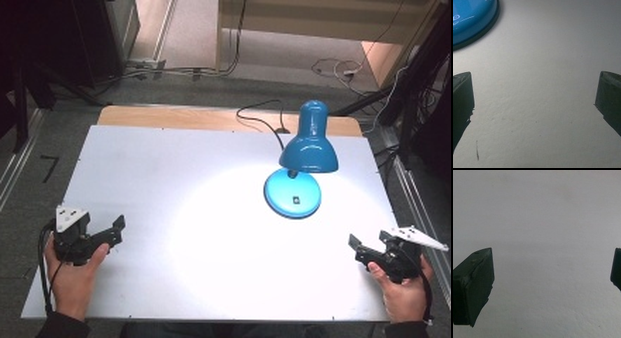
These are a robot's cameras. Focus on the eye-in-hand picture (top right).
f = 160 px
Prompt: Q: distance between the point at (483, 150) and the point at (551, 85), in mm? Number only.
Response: 80

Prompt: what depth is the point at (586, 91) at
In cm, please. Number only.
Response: 14.8

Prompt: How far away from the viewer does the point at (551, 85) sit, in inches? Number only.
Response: 6.0

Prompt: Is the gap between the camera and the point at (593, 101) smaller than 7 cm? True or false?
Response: false

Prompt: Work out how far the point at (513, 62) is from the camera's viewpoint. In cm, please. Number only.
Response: 16.7

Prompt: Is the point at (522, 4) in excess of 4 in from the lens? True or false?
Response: true

